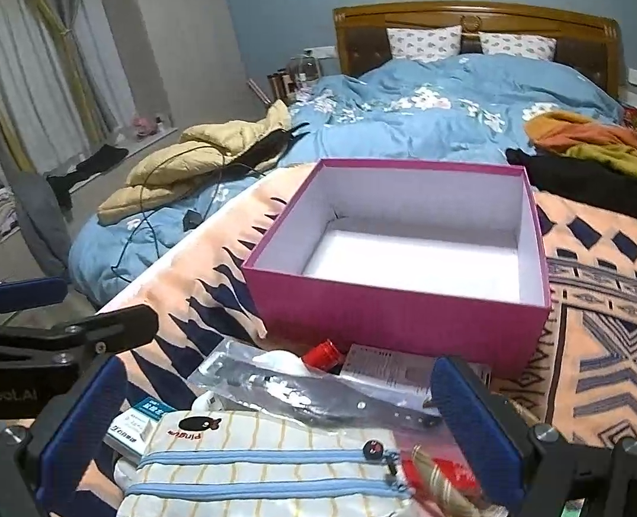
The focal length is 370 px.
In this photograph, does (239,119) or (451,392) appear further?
(239,119)

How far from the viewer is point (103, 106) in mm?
2137

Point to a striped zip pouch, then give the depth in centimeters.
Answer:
(261, 481), 19.3 centimeters

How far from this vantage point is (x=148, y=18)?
185.9 centimetres

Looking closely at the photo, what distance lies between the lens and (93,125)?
209.8cm

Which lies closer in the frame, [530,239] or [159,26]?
[530,239]

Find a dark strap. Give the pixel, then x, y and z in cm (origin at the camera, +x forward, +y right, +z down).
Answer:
[320,395], at (27.7, 0.4, 10.9)

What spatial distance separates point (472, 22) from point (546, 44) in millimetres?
449

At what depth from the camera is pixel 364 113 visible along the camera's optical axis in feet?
4.833

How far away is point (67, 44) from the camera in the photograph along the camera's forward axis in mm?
1704

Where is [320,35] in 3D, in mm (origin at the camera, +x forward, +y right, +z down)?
(2229, 56, -1568)

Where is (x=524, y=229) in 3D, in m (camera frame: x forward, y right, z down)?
(0.402, 0.259, -0.034)

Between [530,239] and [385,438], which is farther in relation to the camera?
[530,239]

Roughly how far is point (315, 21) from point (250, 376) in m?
2.581

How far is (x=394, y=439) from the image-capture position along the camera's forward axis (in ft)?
0.789

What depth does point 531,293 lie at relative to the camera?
325mm

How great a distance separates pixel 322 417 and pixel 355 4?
2476 mm

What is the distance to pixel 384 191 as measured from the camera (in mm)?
515

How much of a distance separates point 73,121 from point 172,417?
256.5 cm
